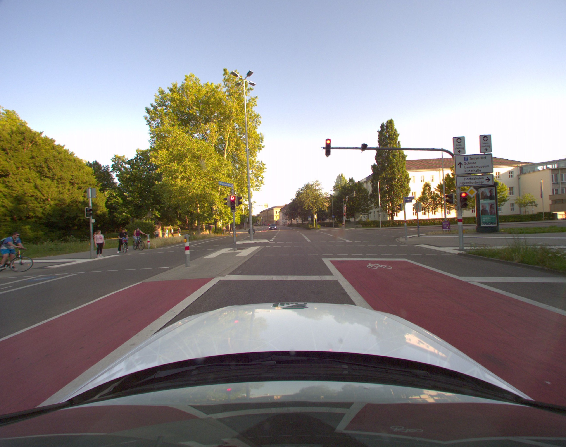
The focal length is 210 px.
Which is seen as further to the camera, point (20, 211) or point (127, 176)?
point (127, 176)

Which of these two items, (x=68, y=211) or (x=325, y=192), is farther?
(x=325, y=192)

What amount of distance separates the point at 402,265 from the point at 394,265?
0.29m

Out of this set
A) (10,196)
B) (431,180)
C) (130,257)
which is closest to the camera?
(130,257)

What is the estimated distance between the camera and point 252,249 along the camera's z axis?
1252 cm

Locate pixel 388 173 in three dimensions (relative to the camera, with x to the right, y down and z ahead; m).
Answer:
(19.50, -9.16, 40.55)

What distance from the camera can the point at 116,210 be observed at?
165ft

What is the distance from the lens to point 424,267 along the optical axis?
23.1 ft

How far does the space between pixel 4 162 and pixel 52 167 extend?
387 cm

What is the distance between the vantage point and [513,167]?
53.3 metres

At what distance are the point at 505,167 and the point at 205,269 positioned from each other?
7533 cm

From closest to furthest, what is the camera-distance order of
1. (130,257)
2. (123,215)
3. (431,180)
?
(130,257) < (123,215) < (431,180)

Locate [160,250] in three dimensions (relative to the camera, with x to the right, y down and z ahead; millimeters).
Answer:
(-9326, 2088, 15596)

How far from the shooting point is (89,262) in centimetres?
1177

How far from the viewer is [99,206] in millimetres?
30475

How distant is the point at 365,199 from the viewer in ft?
151

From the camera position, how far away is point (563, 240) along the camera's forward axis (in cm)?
1131

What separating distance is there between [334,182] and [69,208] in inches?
2050

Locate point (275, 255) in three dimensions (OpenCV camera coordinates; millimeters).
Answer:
(-552, 1548, 10091)

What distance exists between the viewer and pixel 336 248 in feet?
41.1

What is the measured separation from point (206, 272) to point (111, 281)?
2924mm

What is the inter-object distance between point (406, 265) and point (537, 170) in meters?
69.7
